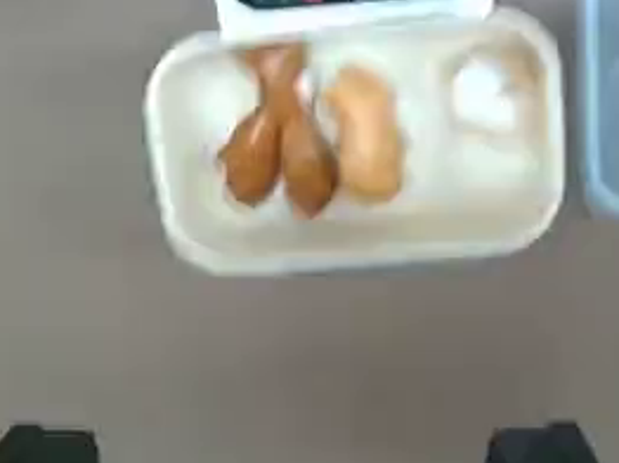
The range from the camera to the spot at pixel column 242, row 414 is 23.9 inches.
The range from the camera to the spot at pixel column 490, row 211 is 19.0 inches.
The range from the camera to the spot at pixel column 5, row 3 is 20.6 inches.
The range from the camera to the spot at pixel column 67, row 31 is 20.7 inches.
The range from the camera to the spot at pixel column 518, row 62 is 17.5 inches.
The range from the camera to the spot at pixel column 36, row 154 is 21.8 inches.
